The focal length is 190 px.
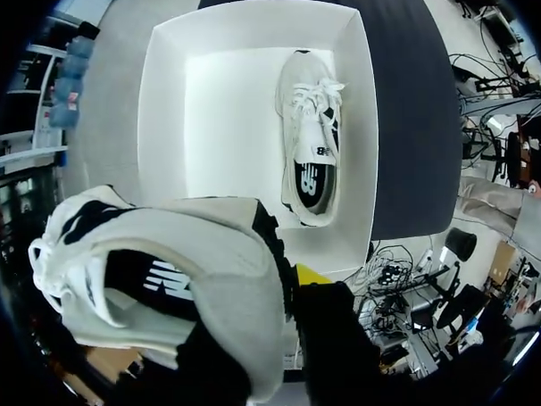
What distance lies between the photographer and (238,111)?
309mm

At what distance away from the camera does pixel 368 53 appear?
0.156 meters

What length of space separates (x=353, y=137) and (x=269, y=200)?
186 mm

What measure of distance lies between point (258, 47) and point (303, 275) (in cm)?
38.2

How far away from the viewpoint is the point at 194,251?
0.236ft

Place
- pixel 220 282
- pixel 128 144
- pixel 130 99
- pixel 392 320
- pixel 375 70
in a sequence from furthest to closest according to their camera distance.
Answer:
pixel 392 320, pixel 375 70, pixel 128 144, pixel 130 99, pixel 220 282

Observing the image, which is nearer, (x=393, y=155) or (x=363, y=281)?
(x=393, y=155)

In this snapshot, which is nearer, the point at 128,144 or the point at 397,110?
the point at 128,144

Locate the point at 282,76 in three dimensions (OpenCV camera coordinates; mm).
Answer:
(17, -201, 250)

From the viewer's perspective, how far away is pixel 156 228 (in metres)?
0.075

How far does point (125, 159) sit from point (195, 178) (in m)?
0.144

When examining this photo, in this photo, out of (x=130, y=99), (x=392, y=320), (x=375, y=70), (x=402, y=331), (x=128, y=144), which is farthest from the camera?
(x=392, y=320)

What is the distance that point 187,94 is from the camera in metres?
0.299

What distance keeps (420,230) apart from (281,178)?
37.6 cm

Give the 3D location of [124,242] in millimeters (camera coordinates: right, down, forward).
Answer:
(-71, 20, 70)

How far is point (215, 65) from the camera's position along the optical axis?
28.3 centimetres

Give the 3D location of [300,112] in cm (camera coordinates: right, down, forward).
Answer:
(4.0, -12.2, 23.3)

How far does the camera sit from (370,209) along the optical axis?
0.211 meters

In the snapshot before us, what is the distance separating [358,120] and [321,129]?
60mm

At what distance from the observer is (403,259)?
48.12 inches

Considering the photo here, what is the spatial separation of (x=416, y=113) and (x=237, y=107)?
389mm

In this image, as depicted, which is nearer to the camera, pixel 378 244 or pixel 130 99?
pixel 130 99

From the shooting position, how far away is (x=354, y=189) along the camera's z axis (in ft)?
0.860
